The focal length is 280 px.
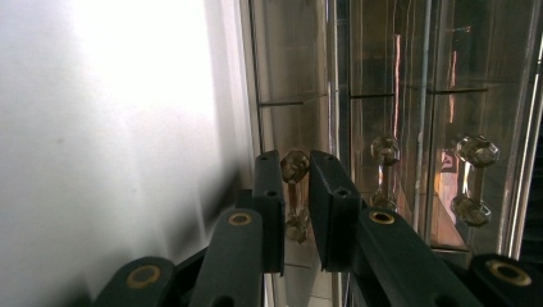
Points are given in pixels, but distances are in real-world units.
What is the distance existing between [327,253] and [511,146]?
0.302 ft

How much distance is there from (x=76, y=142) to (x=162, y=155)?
0.021 meters

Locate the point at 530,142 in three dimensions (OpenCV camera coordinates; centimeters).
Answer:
(10.0, -0.4, 10.7)

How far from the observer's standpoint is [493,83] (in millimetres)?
106

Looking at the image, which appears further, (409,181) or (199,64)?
(409,181)

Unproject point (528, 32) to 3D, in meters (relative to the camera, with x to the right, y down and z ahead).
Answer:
(0.092, -0.043, 0.100)

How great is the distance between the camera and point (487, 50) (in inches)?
4.08

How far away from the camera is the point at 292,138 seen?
10.3 centimetres

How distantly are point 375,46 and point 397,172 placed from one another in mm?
50

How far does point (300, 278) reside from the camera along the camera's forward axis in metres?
0.111

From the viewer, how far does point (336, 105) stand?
0.334ft

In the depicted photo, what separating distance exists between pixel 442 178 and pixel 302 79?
0.073 meters

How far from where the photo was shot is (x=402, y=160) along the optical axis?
0.344ft

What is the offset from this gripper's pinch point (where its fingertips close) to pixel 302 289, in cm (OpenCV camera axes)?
(0.4, 4.9, 0.1)

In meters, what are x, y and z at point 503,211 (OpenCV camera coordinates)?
(0.087, 0.022, 0.103)

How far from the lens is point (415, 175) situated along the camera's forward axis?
0.359 ft

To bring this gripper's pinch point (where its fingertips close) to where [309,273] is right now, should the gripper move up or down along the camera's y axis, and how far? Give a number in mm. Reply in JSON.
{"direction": "down", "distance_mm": 41}

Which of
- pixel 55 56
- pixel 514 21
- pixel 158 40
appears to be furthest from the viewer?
pixel 514 21

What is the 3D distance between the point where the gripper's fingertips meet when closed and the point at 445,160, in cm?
6.3

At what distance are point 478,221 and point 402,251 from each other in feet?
0.217

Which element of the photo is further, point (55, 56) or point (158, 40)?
point (158, 40)

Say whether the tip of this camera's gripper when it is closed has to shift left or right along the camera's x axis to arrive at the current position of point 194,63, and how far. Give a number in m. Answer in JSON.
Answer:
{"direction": "left", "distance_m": 0.030}

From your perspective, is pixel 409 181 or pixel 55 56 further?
pixel 409 181

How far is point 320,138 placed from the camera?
10.3 cm

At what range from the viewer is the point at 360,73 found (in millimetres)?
103

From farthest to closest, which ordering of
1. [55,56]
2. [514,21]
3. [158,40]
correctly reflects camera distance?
[514,21]
[158,40]
[55,56]

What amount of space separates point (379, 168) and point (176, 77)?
79 millimetres
